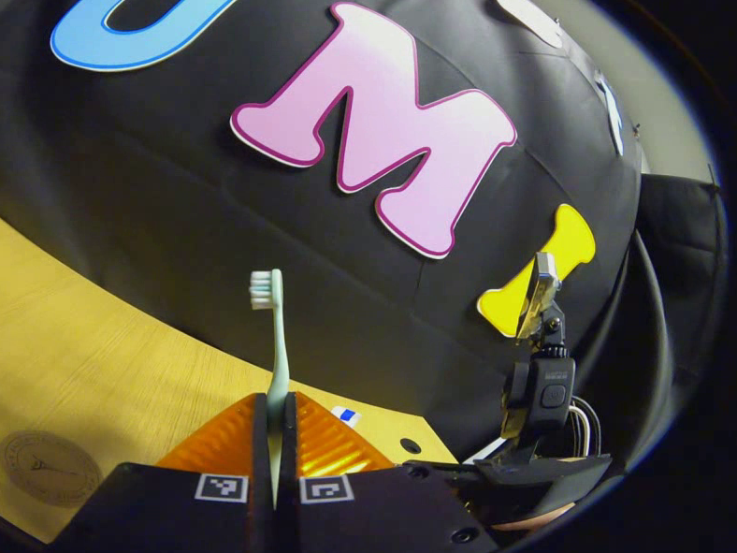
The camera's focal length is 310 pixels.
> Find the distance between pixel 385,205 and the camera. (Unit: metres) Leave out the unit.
0.378
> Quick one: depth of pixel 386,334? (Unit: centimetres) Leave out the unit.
47.3
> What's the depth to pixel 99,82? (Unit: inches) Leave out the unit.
7.0
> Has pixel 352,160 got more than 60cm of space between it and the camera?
nope
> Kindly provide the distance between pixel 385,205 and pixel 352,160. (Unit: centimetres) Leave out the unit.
7.8
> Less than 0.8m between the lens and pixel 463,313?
yep
